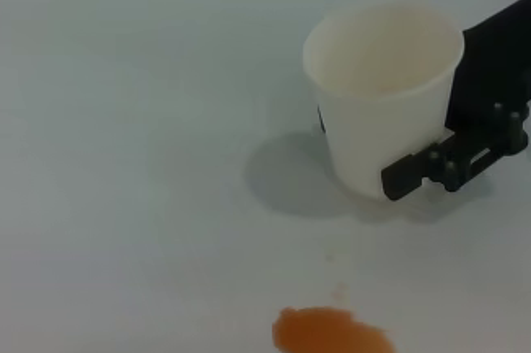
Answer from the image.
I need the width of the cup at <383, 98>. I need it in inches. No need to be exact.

3 inches

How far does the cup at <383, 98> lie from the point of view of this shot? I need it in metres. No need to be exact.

0.46 metres

